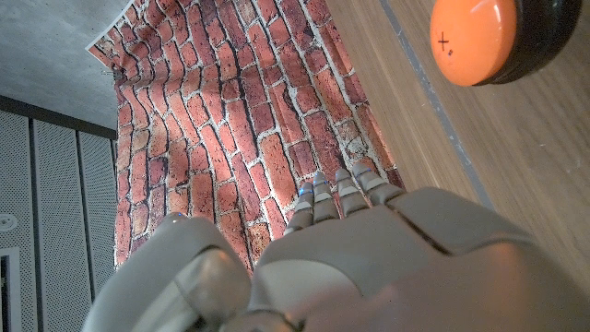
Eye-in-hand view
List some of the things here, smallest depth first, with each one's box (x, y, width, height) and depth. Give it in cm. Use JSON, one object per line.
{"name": "orange push button", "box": [431, 0, 86, 86], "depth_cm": 13.9}
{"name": "red brick-print cloth", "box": [90, 0, 309, 270], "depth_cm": 62.3}

